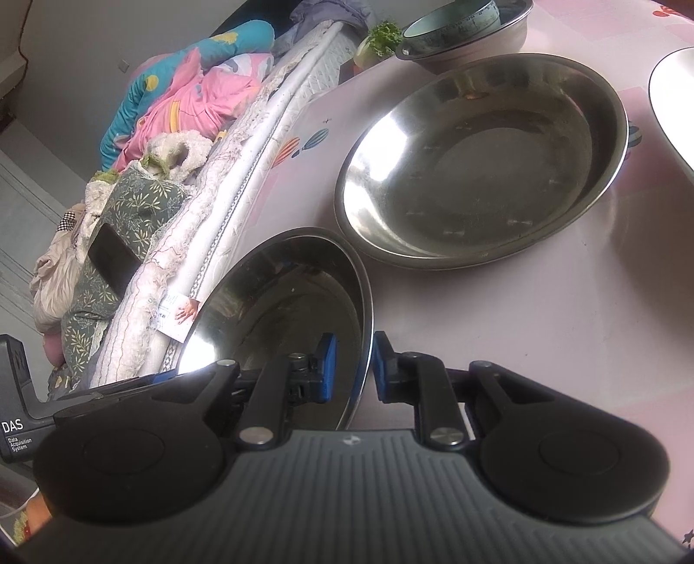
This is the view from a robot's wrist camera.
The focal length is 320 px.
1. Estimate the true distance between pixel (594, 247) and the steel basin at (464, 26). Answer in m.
roughly 0.243 m
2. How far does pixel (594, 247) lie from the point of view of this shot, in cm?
Pixel (594, 247) sits about 12.5 cm away.
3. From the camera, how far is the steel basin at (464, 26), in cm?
23.2 cm.
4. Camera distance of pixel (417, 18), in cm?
Its depth is about 138.7 cm.
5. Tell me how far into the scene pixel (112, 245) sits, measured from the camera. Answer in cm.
I'd say 47.2 cm.
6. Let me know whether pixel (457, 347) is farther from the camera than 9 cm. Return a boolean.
True
